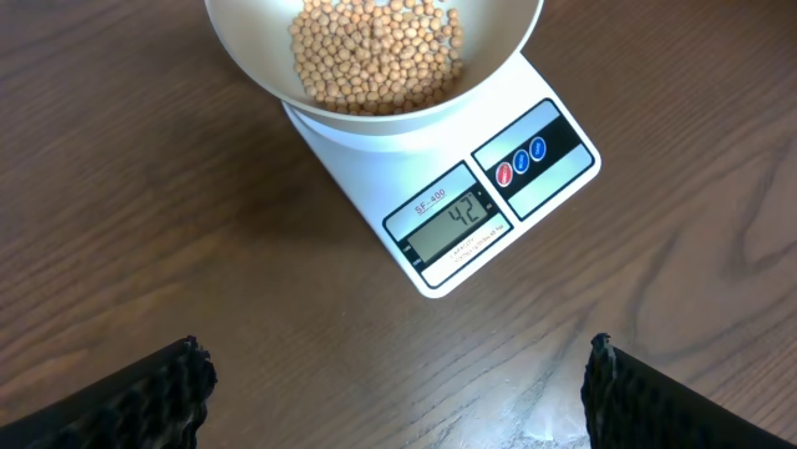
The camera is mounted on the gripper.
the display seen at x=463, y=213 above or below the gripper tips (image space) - above
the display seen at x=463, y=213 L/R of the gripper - right
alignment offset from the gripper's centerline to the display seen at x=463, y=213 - right 4.0 cm, down 3.5 cm
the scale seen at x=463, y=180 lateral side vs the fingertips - right
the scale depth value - 26.1 cm
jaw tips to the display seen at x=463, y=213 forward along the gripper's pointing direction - 16.5 cm
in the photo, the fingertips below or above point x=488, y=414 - above
